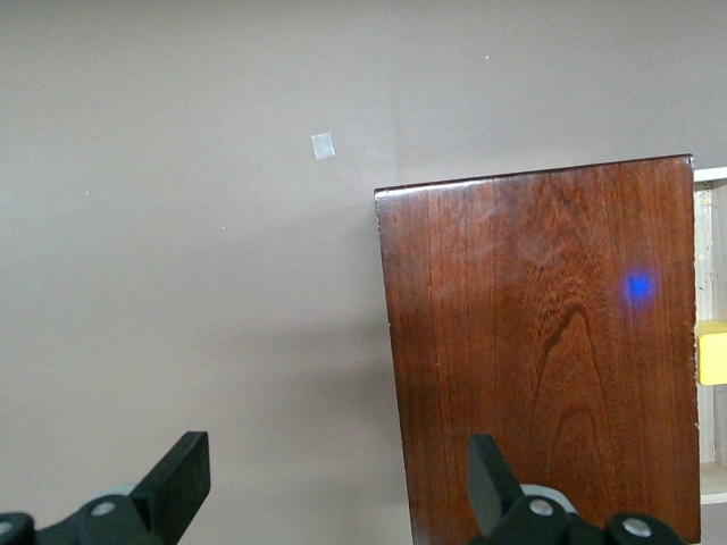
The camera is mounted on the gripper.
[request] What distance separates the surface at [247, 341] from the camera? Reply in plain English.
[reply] It's 58.9cm away.
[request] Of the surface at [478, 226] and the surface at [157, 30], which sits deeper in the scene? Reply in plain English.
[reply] The surface at [157, 30] is farther.
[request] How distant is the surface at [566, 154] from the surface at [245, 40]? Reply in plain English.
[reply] Close to 42.4cm.
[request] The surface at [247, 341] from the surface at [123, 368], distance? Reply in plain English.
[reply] The distance is about 17.7cm.
